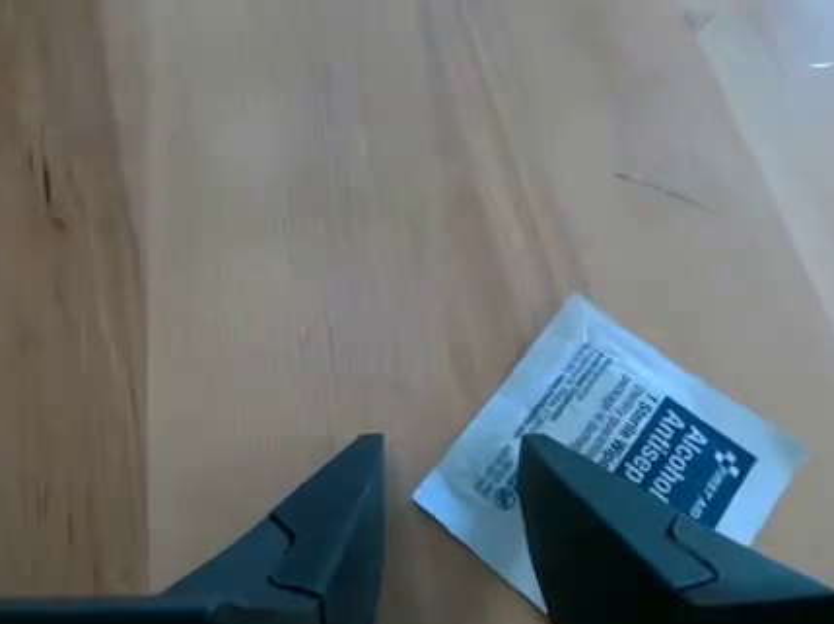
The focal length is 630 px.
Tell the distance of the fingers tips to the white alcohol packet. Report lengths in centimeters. 2.8
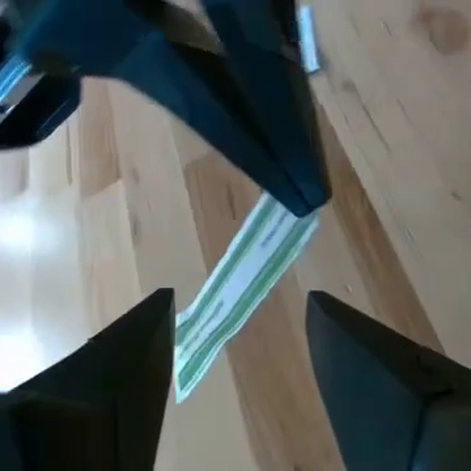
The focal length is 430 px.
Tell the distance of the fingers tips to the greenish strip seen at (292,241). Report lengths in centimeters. 2.8
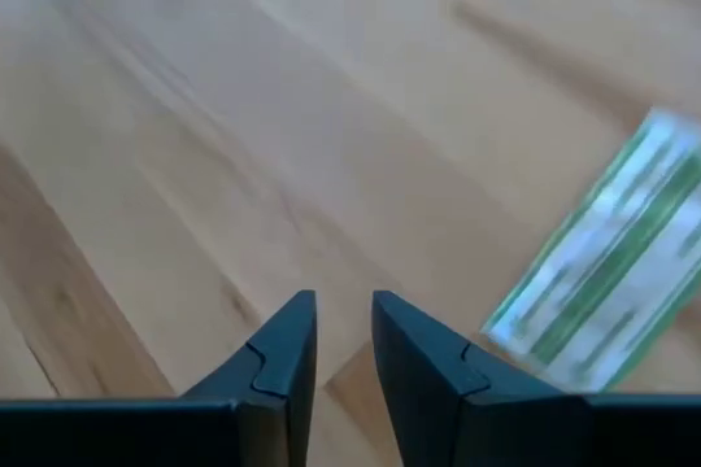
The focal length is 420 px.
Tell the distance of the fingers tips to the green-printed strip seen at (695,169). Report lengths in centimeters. 12.0
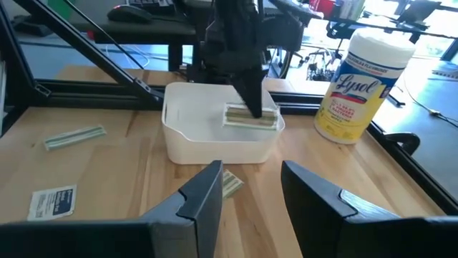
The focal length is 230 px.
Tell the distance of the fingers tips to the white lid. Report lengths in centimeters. 39.4
